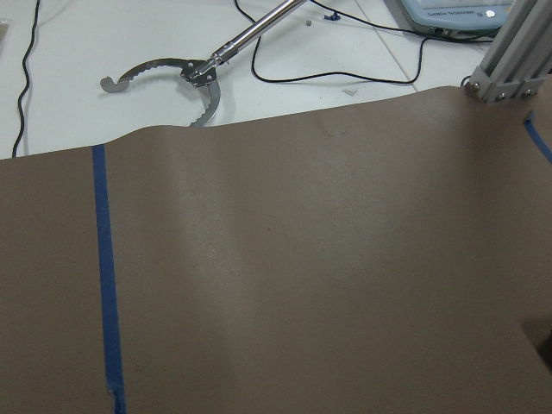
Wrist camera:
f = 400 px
Find the distance between the point at 523,366 and the camera. No need to be exact.
0.27 metres

How far does the point at 152,360 lie from the point of view of this shot? No need to be exact.
0.26 metres

Is the point at 331,30 set back farther from the camera than the point at 484,184?
Yes

Camera-to-point at 76,93 range? No need to be exact.
0.52 metres

what is distance between the point at 484,184 and the point at 76,93
No need to be exact.
0.49 metres

